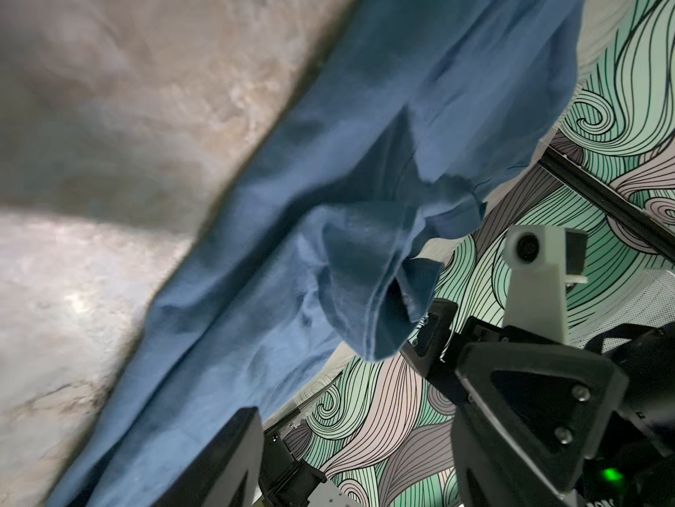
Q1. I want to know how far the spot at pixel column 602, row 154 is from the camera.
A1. 20.0 in

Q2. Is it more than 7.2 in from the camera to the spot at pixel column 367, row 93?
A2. no

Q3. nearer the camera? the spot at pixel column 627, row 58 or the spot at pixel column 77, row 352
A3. the spot at pixel column 77, row 352

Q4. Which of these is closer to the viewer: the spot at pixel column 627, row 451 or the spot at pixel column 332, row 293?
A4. the spot at pixel column 332, row 293

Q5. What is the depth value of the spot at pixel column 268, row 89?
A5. 3.1 in

